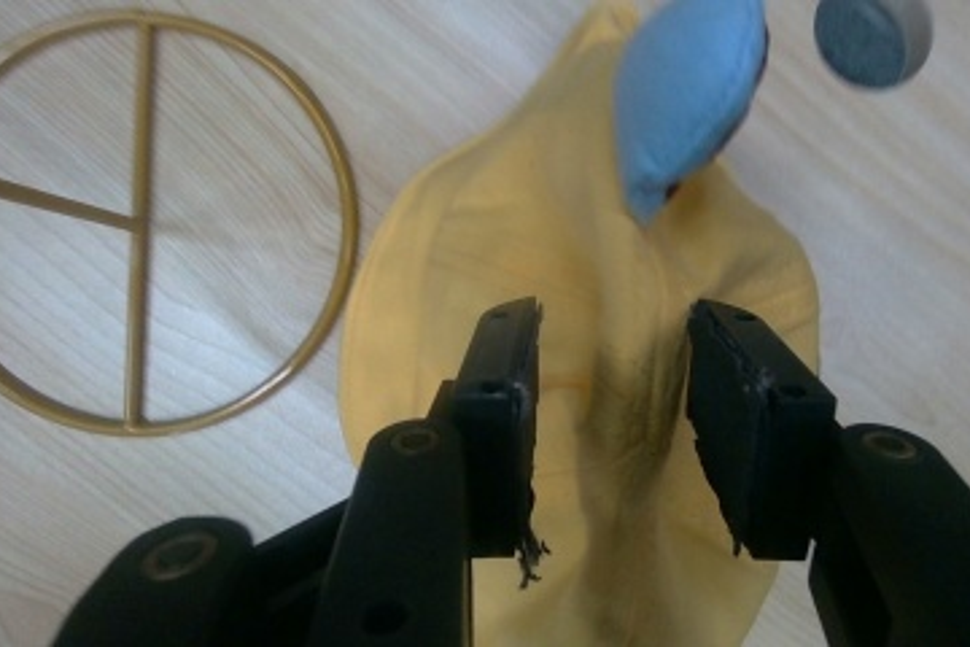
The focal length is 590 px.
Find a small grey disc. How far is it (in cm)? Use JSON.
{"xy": [874, 41], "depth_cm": 24.9}
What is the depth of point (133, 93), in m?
0.222
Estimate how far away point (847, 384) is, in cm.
23.8
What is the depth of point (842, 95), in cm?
23.7
